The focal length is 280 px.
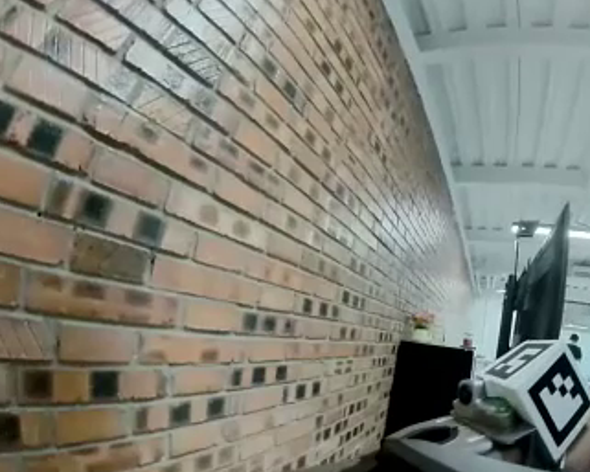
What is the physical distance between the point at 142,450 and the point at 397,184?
136.1cm

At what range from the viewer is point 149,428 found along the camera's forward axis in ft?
1.33

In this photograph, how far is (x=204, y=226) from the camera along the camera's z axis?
53.7 centimetres

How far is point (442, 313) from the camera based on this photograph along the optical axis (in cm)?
249.2

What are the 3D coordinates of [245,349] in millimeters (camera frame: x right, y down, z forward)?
(-117, 241, 587)

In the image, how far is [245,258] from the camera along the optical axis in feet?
1.99

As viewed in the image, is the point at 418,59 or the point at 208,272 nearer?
the point at 208,272

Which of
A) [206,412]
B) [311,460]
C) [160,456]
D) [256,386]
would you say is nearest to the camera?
[160,456]

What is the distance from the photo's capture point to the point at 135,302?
42.8cm

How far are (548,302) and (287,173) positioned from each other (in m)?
1.09

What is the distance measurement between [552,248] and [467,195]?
267.5 centimetres

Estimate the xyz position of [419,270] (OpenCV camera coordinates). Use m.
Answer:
(0.820, 0.211, 1.710)

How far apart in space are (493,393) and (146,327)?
488 mm

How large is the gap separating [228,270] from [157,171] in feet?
0.73

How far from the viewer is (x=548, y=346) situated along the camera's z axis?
140mm

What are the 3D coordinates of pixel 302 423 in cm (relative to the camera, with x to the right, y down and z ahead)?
(-0.7, 54.9, 71.6)

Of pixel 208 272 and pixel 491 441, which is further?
pixel 208 272

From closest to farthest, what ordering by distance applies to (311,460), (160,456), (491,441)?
(491,441) → (160,456) → (311,460)

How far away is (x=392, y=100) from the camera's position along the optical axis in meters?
1.23

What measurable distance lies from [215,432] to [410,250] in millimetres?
1365

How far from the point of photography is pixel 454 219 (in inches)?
112.14

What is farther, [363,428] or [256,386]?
[363,428]

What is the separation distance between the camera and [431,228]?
6.236ft
